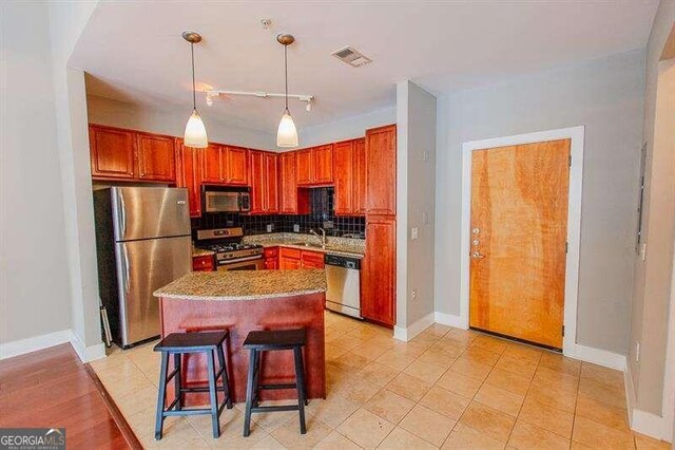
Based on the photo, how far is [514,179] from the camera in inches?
123

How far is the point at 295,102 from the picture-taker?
149 inches

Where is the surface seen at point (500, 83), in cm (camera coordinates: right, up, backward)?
(171, 148, -316)

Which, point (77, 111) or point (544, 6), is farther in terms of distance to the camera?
point (77, 111)

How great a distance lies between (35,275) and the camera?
313 centimetres

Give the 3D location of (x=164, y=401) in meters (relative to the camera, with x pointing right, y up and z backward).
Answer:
(-1.13, -1.15, -1.96)

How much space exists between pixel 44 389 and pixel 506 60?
4.85m

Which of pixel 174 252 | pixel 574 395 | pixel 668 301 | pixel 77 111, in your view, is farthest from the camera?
pixel 174 252

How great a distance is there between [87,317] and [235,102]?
2.76 meters

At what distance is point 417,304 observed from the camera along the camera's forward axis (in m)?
3.44

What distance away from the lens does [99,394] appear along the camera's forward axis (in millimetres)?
2404

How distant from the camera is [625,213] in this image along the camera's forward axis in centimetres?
258

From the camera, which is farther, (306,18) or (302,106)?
(302,106)

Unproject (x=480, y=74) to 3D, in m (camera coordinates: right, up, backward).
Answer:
(1.40, 1.47, -2.95)

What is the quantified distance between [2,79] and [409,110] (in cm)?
402

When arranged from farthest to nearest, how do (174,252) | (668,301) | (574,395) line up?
(174,252) > (574,395) > (668,301)

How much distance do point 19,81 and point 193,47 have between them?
2.11 meters

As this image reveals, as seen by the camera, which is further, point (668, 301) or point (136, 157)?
point (136, 157)

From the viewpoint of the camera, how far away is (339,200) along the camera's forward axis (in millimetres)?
4258

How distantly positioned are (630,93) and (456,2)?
185cm

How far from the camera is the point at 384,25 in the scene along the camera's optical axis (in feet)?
7.02

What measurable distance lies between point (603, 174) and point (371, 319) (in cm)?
274

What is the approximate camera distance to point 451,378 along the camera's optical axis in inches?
101
